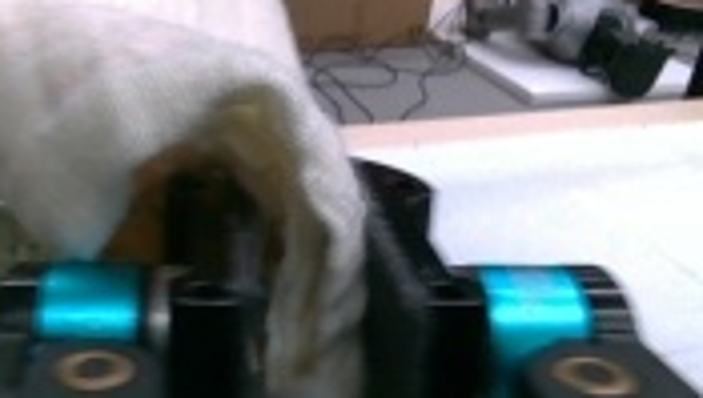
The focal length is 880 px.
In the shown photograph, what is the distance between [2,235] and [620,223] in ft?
1.195

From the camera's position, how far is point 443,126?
0.652 m

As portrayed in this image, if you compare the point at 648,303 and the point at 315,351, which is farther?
the point at 648,303

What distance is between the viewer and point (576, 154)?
2.106 ft

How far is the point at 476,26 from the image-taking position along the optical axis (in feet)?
9.499

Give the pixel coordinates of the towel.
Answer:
(299,315)

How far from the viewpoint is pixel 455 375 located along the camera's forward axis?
81 mm

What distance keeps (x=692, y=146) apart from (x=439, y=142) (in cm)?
19.7

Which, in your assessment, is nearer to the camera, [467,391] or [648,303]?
[467,391]

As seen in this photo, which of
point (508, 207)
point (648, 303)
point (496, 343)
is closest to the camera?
point (496, 343)

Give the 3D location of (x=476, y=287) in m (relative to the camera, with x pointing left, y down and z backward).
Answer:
(-0.011, 0.008, -0.083)

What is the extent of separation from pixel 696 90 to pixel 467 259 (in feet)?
4.248

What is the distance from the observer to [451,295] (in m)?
0.082

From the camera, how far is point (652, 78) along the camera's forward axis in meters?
2.537

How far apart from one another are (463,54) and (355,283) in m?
2.721

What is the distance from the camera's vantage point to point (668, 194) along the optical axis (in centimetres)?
60.6

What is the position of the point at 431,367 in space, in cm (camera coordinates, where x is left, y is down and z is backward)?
(-0.7, 1.5, -8.0)

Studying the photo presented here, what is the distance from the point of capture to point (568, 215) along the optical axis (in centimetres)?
55.8
